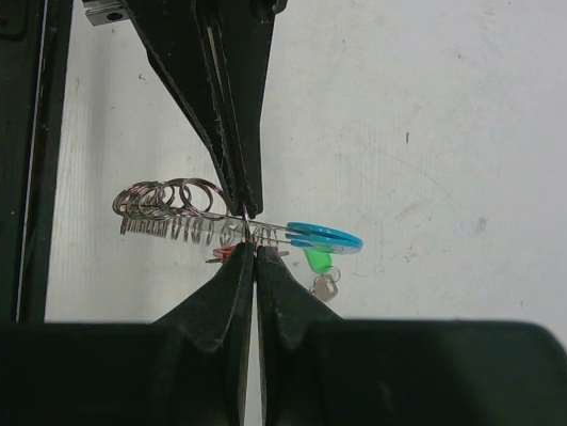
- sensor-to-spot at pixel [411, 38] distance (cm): 47.1
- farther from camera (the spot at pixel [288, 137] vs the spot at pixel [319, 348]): spot at pixel [288, 137]
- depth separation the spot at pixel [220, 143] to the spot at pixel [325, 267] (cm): 27.8
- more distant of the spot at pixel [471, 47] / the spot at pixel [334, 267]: spot at pixel [471, 47]
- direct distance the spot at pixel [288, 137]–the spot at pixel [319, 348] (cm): 39.1
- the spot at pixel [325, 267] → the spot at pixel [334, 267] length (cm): 1.0
